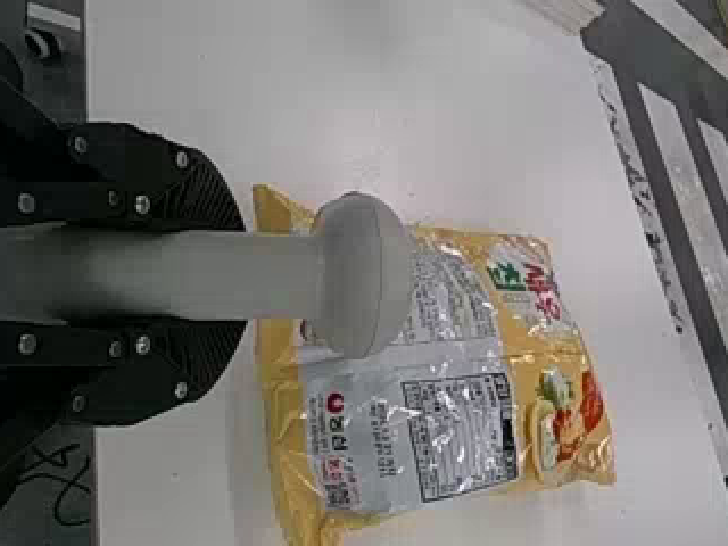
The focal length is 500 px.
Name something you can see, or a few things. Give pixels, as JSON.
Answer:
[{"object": "scanner", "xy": [362, 276]}]

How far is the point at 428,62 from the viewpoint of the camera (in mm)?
442

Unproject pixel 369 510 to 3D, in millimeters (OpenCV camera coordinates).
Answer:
(3, 113, 234)

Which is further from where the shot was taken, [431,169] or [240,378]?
[431,169]

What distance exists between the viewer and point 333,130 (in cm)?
34.6

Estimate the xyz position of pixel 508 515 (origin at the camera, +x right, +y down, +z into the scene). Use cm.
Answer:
(9.9, 16.6, 33.1)

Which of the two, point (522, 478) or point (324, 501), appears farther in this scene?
point (522, 478)

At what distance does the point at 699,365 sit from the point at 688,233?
0.838 m

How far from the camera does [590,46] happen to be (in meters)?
2.711

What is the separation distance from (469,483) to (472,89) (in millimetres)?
362

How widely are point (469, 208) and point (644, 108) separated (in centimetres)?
318.7

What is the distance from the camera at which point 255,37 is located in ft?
1.092

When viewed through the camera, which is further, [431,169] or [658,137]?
[658,137]

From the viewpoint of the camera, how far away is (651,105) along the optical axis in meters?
3.033

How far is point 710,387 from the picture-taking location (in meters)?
2.295

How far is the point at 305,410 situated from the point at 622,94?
316.8 cm

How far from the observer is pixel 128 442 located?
221 millimetres

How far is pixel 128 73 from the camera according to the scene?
0.274m
